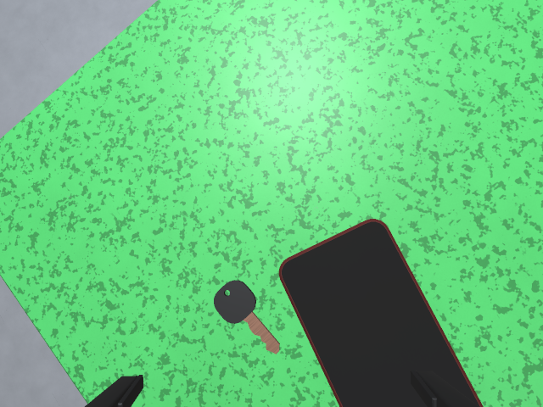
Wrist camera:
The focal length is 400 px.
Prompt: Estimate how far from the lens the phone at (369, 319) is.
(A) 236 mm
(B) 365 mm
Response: (A) 236 mm

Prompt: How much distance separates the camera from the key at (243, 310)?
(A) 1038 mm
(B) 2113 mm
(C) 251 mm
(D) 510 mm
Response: (C) 251 mm

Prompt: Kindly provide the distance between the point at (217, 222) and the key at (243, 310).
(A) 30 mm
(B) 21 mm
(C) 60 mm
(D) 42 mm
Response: (C) 60 mm

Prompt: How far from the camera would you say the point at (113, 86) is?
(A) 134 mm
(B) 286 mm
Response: (B) 286 mm

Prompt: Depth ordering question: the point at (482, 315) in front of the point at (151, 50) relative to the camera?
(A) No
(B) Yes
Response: (B) Yes

